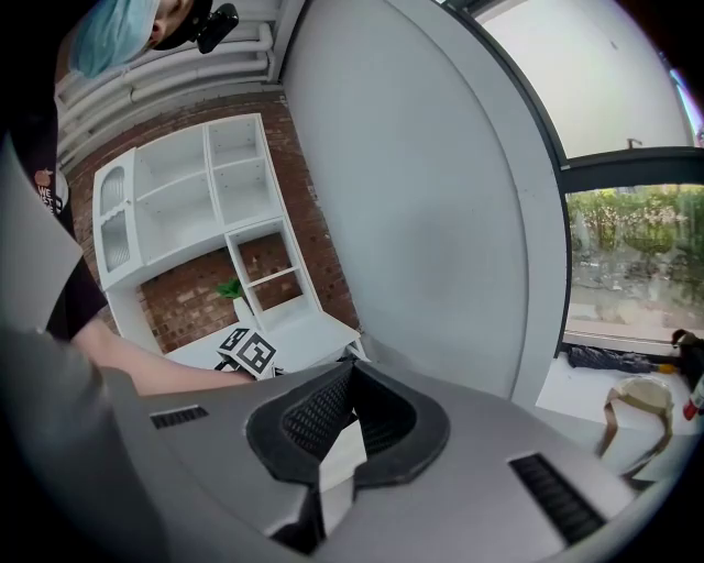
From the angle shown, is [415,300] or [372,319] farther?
[372,319]

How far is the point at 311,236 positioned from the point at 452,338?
1017mm

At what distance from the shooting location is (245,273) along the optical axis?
0.808 metres

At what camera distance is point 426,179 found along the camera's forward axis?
0.451 m

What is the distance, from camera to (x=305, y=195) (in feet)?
3.560

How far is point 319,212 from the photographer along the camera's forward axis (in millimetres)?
1137

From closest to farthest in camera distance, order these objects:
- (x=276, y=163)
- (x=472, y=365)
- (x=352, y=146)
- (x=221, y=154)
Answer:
(x=472, y=365)
(x=352, y=146)
(x=221, y=154)
(x=276, y=163)

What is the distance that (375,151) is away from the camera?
1.821 feet

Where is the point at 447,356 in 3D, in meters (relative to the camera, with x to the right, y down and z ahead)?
(0.411, 0.342, 0.634)

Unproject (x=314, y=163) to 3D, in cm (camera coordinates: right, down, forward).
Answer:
(-26.5, -78.4, 98.2)

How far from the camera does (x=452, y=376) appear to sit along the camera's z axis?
25.02 inches

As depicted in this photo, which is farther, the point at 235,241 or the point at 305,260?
the point at 305,260

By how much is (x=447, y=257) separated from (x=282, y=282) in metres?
0.939

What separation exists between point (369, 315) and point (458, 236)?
0.807 metres

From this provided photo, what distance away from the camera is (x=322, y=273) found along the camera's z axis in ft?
3.834

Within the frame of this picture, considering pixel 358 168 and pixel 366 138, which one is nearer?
pixel 366 138

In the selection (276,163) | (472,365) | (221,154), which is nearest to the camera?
(472,365)

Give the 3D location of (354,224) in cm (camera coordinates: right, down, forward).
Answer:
(0.8, -29.0, 87.1)

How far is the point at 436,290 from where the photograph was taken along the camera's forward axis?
584 mm

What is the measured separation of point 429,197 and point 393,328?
0.709 meters

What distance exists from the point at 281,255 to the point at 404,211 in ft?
2.607

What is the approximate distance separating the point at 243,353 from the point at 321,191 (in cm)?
108.0

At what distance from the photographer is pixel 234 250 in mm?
701
